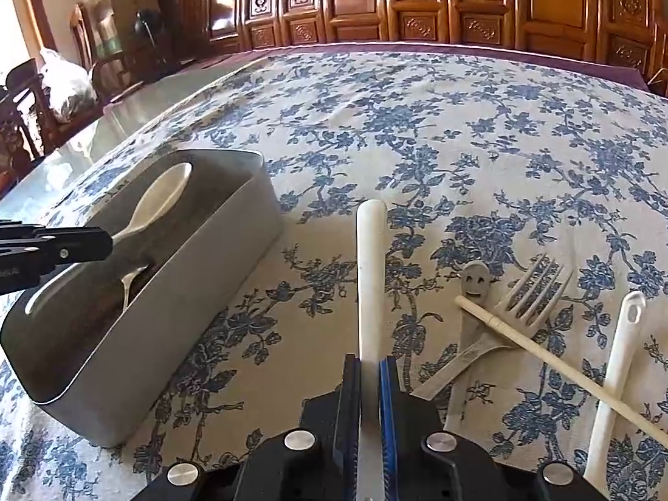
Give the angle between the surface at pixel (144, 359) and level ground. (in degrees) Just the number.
89

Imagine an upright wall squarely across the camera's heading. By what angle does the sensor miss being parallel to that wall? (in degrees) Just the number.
42

